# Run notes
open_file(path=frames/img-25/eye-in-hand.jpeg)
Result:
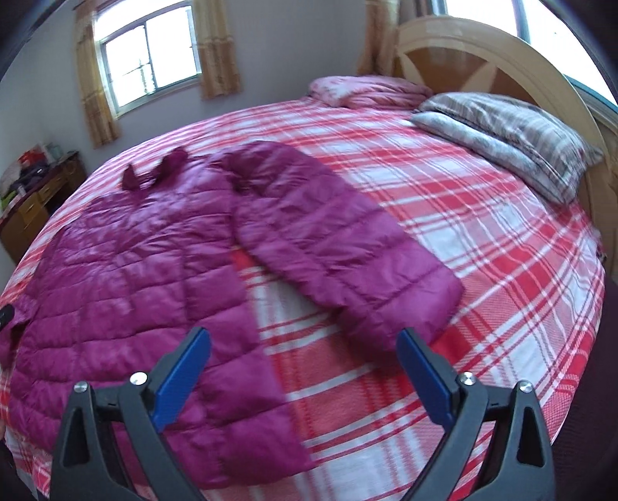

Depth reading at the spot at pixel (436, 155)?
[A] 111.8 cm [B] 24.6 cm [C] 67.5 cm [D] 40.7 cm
D
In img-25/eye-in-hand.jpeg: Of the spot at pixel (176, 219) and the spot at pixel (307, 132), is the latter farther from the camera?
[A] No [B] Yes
B
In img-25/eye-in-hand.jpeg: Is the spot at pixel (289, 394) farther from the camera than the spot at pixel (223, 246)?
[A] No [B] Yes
A
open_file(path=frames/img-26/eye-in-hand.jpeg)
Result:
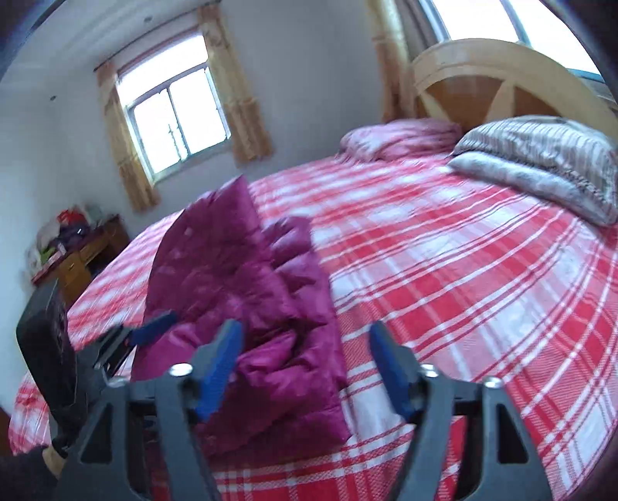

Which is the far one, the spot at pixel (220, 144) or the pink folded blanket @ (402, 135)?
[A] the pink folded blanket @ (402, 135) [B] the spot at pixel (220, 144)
B
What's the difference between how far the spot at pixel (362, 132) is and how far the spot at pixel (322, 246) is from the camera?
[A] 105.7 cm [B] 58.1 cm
B
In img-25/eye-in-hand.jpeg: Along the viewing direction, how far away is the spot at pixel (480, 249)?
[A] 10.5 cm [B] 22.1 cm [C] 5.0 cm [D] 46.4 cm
B
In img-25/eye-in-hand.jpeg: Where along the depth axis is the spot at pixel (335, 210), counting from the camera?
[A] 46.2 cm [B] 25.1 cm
B
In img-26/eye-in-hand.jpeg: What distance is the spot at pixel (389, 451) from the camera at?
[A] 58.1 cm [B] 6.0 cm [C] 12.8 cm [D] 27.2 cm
C
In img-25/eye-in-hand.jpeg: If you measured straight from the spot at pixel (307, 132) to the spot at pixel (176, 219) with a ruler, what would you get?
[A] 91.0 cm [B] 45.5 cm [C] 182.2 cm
B
